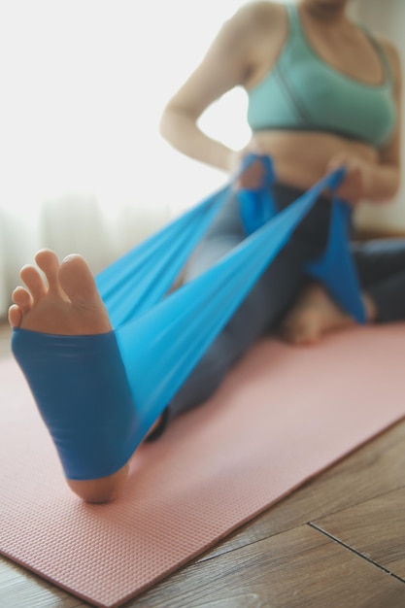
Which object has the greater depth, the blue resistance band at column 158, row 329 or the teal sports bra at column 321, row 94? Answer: Looks like the teal sports bra.
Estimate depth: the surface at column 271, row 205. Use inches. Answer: Maybe 74.4 in.
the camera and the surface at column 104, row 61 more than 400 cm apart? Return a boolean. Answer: false
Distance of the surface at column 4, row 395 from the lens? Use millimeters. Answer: 1643 mm.
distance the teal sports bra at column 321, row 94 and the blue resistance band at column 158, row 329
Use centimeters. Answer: Roughly 80.7 cm.
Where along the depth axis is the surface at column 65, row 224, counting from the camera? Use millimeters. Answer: The depth is 2278 mm.
